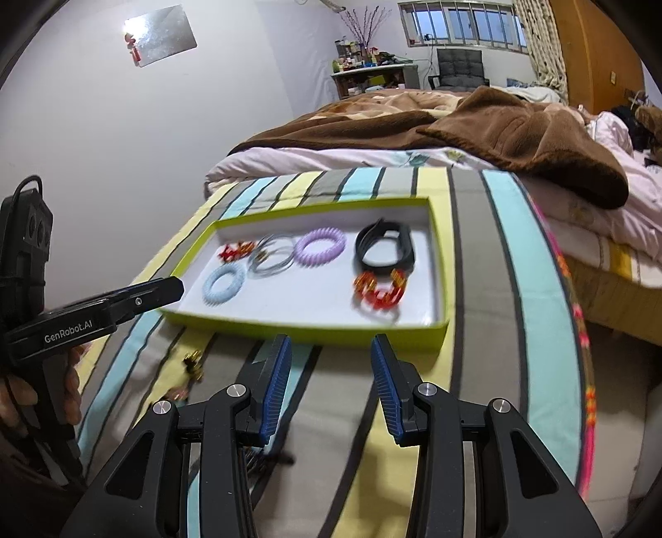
1. Is the surface at 370,324 less than 50cm out from the lens? (yes/no)
yes
2. Given 5cm, is the surface at 409,460 nearer the camera than that? (yes/no)
no
3. How far into the scene is the surface at 460,148, counting from the camera? Answer in centimetres.
44.8
4. Which has the lower depth value, the surface at 260,462 or the surface at 371,192?
surface at 260,462
